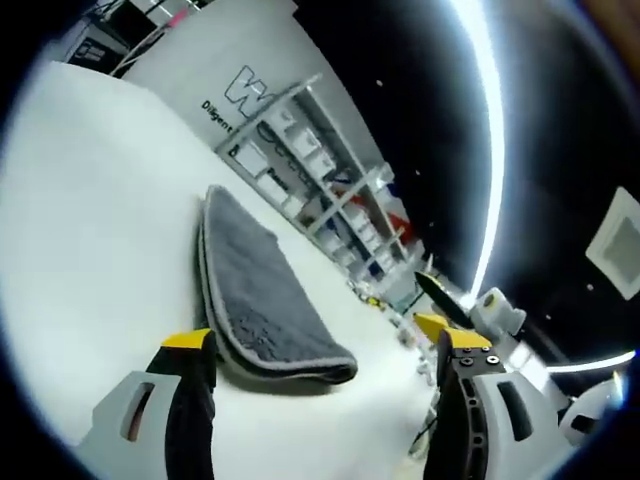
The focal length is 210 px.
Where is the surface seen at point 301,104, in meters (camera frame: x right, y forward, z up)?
(-0.275, 2.241, 1.675)

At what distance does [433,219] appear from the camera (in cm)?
383.7

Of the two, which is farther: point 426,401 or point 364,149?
point 364,149

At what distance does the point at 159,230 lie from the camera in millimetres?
161

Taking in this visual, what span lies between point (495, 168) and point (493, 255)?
2296 mm

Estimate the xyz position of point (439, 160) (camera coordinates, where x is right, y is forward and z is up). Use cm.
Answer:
(173.8, 269.0, 118.9)

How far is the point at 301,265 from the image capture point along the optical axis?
618 millimetres

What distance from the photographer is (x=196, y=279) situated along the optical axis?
0.167m

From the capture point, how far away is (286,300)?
0.240m

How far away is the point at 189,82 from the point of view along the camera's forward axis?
63.24 inches

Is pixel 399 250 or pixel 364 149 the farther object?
pixel 399 250

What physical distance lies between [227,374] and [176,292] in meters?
0.072

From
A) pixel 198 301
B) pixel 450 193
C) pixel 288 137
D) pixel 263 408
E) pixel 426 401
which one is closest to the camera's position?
pixel 263 408

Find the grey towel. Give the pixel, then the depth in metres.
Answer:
[265,296], 0.209 metres

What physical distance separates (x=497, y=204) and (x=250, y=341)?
104.87 inches

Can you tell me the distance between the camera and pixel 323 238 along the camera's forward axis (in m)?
3.245

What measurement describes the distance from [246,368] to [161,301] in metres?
0.074

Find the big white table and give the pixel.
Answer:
(90, 250)

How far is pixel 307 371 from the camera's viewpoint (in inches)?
5.93
